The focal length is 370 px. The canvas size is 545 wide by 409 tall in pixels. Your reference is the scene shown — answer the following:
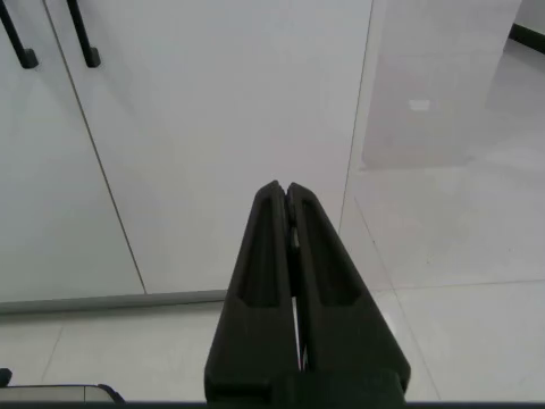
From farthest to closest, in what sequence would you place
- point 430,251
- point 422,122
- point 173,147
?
1. point 422,122
2. point 430,251
3. point 173,147

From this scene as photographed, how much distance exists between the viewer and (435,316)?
814 mm

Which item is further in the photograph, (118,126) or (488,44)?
(488,44)

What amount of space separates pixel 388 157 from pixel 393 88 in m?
0.242

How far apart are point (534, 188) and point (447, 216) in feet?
1.085

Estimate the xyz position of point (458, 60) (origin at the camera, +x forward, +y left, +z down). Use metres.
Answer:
(1.120, -0.553, -0.431)

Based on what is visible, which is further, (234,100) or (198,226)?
(198,226)

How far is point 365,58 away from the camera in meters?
0.496

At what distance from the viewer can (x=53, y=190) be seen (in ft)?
1.896

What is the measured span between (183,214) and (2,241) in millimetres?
329

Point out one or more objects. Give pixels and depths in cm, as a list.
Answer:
- cabinet doors (226, 125): 53.9 cm

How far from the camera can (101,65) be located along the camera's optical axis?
1.543 feet

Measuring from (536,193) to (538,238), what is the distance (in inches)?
7.80

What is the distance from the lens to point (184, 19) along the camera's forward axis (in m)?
0.447

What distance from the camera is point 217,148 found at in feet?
1.838

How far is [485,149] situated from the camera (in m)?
1.304

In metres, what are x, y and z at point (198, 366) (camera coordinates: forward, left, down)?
(0.742, 0.153, 0.329)

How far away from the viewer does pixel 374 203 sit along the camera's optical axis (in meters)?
1.093
